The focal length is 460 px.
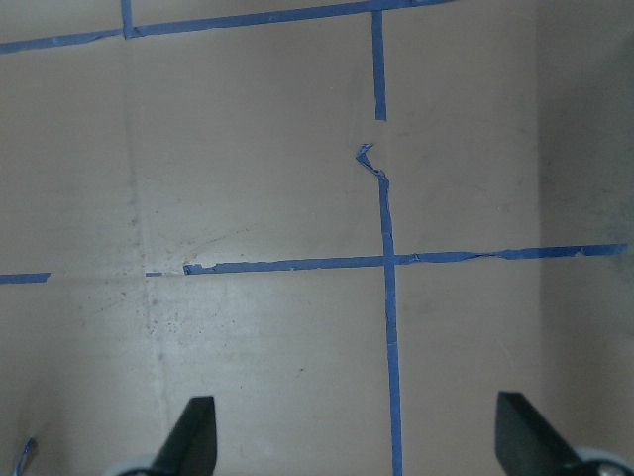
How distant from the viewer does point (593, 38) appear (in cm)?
40.7

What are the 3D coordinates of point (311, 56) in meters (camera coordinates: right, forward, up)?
(-0.011, 0.435, 0.170)

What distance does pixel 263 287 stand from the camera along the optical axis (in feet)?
1.531

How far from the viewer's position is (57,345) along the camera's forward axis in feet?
1.637

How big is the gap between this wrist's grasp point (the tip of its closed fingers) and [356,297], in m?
0.299

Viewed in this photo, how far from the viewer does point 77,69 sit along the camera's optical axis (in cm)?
46.1

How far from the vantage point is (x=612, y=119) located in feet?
1.357

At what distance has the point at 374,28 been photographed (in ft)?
1.398

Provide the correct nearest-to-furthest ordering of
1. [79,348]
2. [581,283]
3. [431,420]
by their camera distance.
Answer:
[581,283], [431,420], [79,348]

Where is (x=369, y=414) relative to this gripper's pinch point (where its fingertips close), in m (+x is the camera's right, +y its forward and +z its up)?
(0.038, 0.311, -0.124)

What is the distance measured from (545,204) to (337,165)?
19.9 cm

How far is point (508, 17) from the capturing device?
16.24 inches

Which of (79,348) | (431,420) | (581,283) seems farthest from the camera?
(79,348)

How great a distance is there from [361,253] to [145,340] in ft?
0.815

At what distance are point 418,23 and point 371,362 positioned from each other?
12.95 inches

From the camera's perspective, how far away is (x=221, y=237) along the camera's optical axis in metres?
0.465

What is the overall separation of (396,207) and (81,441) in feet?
1.421

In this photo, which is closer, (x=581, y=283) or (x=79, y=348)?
(x=581, y=283)

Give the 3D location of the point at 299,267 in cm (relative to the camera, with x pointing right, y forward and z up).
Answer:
(-2.3, 46.0, -3.2)

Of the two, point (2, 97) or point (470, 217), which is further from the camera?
point (2, 97)

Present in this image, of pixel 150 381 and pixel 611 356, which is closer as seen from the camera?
pixel 611 356

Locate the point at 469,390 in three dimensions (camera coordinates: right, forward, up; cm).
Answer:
(14.6, 45.7, -15.5)

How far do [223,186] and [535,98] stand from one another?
30.7cm

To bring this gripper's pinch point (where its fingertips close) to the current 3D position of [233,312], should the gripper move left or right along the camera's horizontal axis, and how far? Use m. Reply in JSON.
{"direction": "left", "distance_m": 0.103}

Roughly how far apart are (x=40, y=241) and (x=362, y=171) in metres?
0.349

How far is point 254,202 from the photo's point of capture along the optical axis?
458 mm

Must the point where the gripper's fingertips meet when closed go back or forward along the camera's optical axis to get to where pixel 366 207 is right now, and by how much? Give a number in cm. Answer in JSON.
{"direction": "forward", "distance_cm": 28.7}
